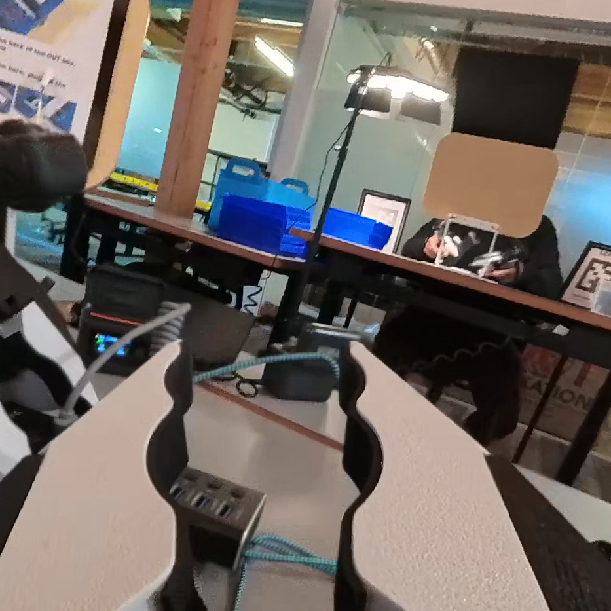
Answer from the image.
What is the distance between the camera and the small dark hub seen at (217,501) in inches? Approximately 10.5 in
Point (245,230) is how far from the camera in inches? Approximately 80.6 in
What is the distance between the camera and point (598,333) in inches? Approximately 62.2 in
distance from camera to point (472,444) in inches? Approximately 3.8 in
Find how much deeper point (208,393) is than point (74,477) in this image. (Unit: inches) Approximately 16.8 in
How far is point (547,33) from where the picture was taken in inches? Approximately 147.1 in
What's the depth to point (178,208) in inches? Approximately 123.3 in
